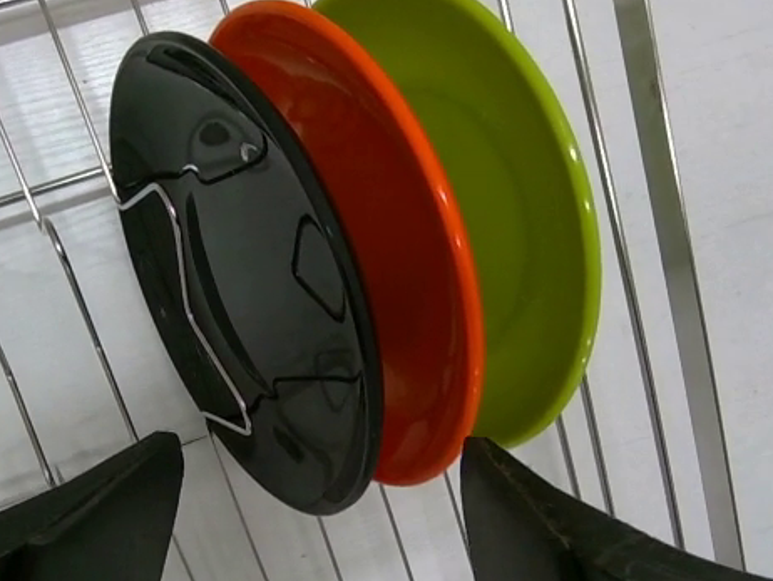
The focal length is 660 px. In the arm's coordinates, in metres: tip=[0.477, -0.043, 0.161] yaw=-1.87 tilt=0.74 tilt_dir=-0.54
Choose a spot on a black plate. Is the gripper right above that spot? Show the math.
Black plate: pixel (276, 302)
Going straight down, the gripper lands at: (293, 412)
Gap right in the picture: about -0.006 m
Gap up in the picture: about 0.032 m
Picture right, in the arm's axes = (cos(yaw), sin(yaw)) = (cos(-1.87), sin(-1.87)) = (-0.295, -0.956)
Picture up, in the arm's axes = (-sin(yaw), cos(yaw)) = (0.956, -0.295)
Move = gap right * picture right + gap up * picture up = -0.006 * (-0.295, -0.956) + 0.032 * (0.956, -0.295) = (0.032, -0.004) m
Target = tip + move = (0.477, -0.043) + (0.032, -0.004) = (0.509, -0.047) m
Distance to move = sqrt(0.032^2 + (-0.004)^2) = 0.032 m
Lined up (within 0.02 m)? 0.032 >= 0.02, so no
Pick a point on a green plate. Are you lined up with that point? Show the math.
Green plate: pixel (484, 102)
Going straight down, the gripper lands at: (293, 412)
Gap right in the picture: about 0.046 m
Gap up in the picture: about 0.082 m
Picture right, in the arm's axes = (cos(yaw), sin(yaw)) = (cos(-1.87), sin(-1.87)) = (-0.295, -0.956)
Picture up, in the arm's axes = (-sin(yaw), cos(yaw)) = (0.956, -0.295)
Move = gap right * picture right + gap up * picture up = 0.046 * (-0.295, -0.956) + 0.082 * (0.956, -0.295) = (0.065, -0.068) m
Target = tip + move = (0.477, -0.043) + (0.065, -0.068) = (0.542, -0.111) m
Distance to move = sqrt(0.065^2 + (-0.068)^2) = 0.094 m
Lined up (within 0.02 m)? 0.094 >= 0.02, so no
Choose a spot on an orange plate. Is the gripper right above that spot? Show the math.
Orange plate: pixel (365, 143)
Going straight down, the gripper lands at: (293, 412)
Gap right in the picture: about 0.015 m
Gap up in the picture: about 0.071 m
Picture right, in the arm's axes = (cos(yaw), sin(yaw)) = (cos(-1.87), sin(-1.87)) = (-0.295, -0.956)
Picture up, in the arm's axes = (-sin(yaw), cos(yaw)) = (0.956, -0.295)
Move = gap right * picture right + gap up * picture up = 0.015 * (-0.295, -0.956) + 0.071 * (0.956, -0.295) = (0.063, -0.035) m
Target = tip + move = (0.477, -0.043) + (0.063, -0.035) = (0.540, -0.078) m
Distance to move = sqrt(0.063^2 + (-0.035)^2) = 0.072 m
Lined up (within 0.02 m)? 0.072 >= 0.02, so no
